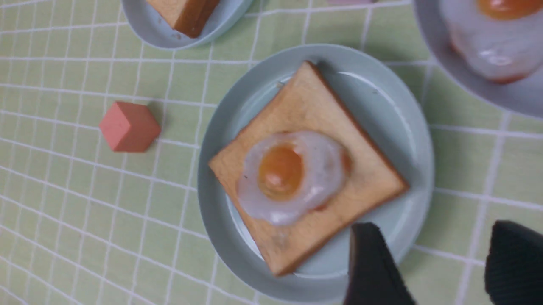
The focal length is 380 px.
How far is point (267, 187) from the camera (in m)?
0.277
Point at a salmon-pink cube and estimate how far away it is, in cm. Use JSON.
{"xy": [129, 125], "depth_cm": 35.0}
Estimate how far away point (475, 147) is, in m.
0.232
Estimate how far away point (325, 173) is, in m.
0.256
